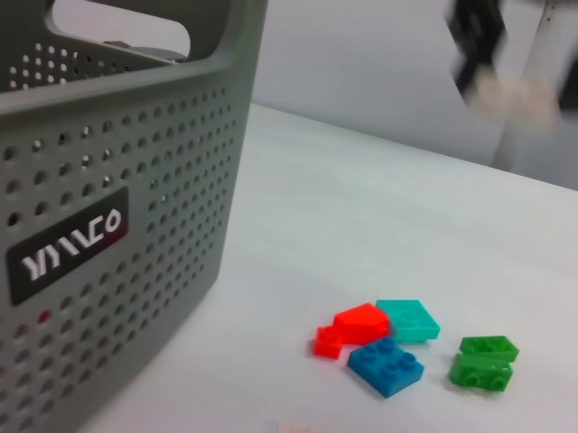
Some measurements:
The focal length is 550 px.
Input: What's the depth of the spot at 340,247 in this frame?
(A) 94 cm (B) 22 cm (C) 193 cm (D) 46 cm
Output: D
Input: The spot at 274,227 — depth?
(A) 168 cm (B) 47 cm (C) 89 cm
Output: B
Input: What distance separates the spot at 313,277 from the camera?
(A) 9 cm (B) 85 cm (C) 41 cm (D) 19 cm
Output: C
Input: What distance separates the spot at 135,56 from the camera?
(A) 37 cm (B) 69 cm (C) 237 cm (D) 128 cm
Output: A
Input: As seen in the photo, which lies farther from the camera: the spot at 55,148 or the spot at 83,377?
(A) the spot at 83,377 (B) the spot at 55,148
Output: A
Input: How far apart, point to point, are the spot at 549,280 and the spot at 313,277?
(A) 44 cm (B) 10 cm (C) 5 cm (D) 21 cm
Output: D
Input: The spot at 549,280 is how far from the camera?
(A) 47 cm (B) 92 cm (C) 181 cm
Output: A
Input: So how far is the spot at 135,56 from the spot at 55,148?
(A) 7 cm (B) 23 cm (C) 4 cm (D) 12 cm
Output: B
